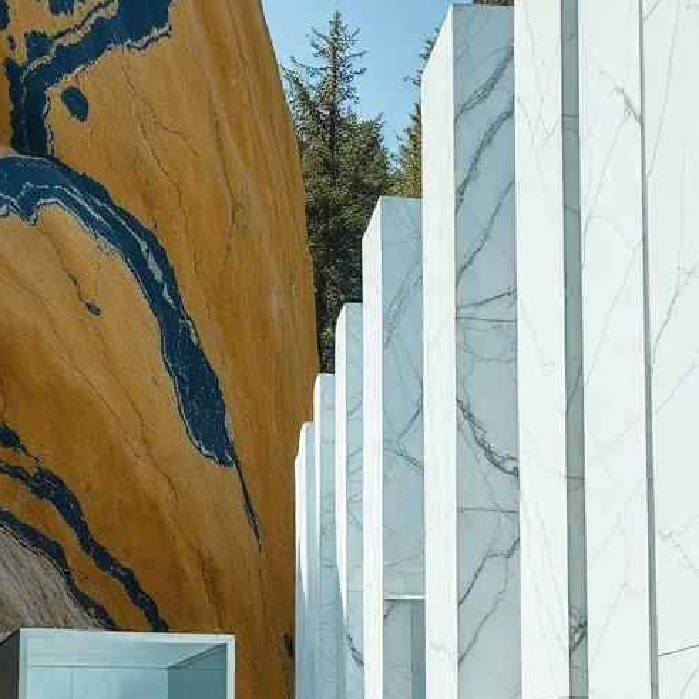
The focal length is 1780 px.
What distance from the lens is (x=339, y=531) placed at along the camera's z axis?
69.4 feet

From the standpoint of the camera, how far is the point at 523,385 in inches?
454

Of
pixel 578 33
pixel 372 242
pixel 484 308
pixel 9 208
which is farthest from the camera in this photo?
pixel 9 208

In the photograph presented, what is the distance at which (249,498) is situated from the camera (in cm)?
2765

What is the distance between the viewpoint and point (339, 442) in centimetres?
2163

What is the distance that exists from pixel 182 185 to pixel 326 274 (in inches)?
571

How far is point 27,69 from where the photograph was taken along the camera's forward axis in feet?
80.1

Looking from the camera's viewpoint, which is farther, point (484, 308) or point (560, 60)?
point (484, 308)

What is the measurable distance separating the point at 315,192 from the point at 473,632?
3089 centimetres

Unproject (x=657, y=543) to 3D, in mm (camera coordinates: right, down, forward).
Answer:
(1512, 954, 8826)

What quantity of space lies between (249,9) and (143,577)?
12376 millimetres

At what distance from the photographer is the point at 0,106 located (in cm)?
2416

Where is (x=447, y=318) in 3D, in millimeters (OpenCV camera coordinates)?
(748, -238, 13668)

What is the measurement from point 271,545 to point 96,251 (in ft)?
20.0

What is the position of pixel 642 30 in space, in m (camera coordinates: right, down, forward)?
(1.51, -1.65, 9.35)

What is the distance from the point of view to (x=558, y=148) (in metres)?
11.0

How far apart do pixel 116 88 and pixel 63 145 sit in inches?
66.6

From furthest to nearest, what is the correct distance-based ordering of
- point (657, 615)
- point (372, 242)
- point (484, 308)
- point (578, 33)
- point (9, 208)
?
point (9, 208)
point (372, 242)
point (484, 308)
point (578, 33)
point (657, 615)

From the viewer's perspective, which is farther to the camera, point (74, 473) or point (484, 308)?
point (74, 473)

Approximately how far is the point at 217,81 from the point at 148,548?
29.7ft

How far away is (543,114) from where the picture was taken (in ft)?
37.3

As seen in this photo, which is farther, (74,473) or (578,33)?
(74,473)

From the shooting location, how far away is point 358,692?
1982 centimetres
